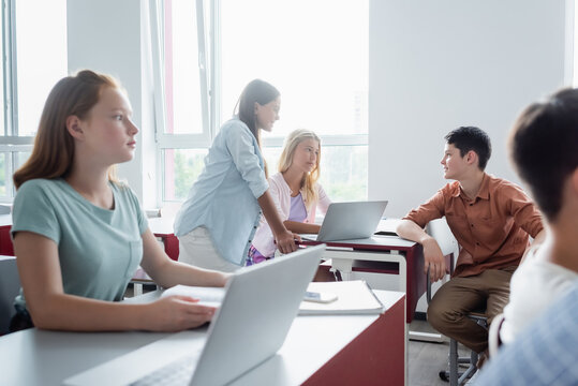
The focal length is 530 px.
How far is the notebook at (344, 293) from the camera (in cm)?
126.1
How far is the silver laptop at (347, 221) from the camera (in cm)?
244.7
